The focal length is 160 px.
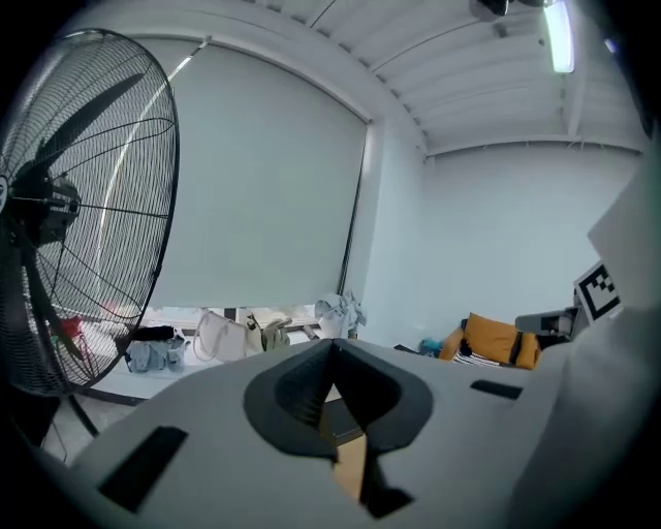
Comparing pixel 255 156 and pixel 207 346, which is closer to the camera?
pixel 207 346

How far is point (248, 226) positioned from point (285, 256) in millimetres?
315

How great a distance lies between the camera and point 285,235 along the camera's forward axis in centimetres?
103.3

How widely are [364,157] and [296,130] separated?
72.2cm

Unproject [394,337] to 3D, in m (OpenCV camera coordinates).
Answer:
(0.749, 0.845, 1.663)

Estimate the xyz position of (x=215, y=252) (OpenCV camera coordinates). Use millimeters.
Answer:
(-659, -73, 780)

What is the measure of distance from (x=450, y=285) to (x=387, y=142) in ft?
5.36

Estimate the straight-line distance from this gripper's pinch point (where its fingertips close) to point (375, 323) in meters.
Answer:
1.42

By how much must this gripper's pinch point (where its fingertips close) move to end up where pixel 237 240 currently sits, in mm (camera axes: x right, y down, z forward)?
(-563, -204, 739)

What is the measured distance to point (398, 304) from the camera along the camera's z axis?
1583mm

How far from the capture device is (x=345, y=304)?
3.772 ft

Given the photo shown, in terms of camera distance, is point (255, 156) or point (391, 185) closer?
point (255, 156)

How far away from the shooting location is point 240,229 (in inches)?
33.48

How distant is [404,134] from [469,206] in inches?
42.97

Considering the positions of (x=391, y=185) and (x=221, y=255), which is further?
(x=391, y=185)

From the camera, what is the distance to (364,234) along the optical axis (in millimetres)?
1284

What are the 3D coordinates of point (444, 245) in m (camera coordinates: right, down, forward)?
(1.332, -0.233, 1.576)

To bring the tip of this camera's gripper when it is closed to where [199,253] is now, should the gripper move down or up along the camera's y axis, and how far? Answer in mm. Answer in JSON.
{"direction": "up", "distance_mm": 119}

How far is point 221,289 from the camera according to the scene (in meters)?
0.82

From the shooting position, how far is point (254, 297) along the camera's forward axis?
95.8 centimetres

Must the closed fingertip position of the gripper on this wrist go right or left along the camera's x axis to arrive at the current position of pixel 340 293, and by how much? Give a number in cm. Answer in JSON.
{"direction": "right", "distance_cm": 8.5}

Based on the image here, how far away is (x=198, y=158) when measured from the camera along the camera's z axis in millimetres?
622

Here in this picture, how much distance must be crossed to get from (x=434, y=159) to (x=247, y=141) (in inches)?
87.57

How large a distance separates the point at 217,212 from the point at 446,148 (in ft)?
8.13

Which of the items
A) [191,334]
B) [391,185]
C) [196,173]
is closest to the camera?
[196,173]

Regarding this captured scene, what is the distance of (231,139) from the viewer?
0.70 m

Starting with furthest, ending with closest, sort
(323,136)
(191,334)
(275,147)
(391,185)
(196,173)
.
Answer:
1. (391,185)
2. (323,136)
3. (275,147)
4. (191,334)
5. (196,173)
